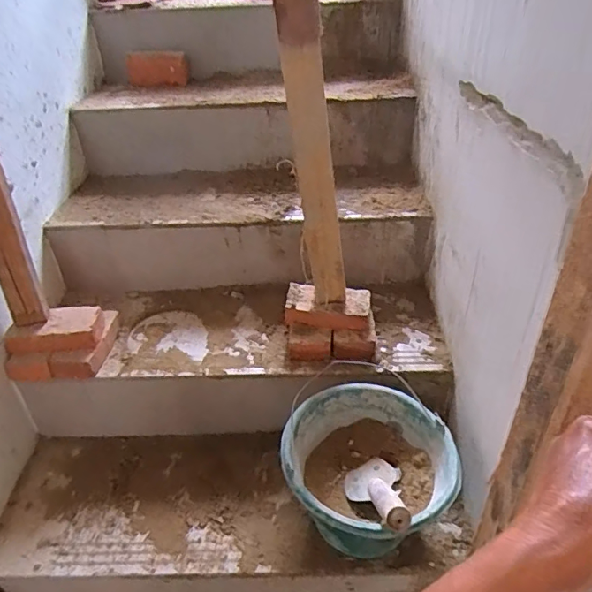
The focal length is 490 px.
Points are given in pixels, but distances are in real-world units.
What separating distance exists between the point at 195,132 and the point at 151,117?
4.17 inches

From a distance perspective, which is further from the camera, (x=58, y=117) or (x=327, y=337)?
(x=58, y=117)

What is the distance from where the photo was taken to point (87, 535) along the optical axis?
0.83m

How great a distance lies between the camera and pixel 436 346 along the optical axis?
3.118 ft

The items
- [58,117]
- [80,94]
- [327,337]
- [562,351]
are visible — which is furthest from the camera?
[80,94]

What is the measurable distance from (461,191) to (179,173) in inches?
26.81

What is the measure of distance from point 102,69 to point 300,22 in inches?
33.12

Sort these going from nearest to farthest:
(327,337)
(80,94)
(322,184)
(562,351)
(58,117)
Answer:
(562,351), (322,184), (327,337), (58,117), (80,94)

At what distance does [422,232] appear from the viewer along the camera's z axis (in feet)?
3.42

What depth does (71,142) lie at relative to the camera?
1.12 metres

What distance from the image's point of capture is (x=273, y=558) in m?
0.80

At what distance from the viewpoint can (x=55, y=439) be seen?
96.4 cm

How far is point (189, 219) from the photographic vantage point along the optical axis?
102.8 cm

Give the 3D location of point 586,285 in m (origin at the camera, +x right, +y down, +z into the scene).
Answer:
(0.239, -0.008, 0.407)

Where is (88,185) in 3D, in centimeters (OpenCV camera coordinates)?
(-48.4, -25.9, 115.3)

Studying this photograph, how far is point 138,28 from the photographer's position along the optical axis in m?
1.24

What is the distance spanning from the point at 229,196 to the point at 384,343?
1.590 feet

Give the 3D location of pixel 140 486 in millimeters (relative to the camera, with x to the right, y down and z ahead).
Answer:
(-287, 351, 908)

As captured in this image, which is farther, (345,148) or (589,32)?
(345,148)

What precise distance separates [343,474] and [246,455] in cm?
21.1

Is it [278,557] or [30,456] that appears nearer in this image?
[278,557]

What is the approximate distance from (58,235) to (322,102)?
2.068 ft

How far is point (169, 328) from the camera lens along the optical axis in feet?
3.32
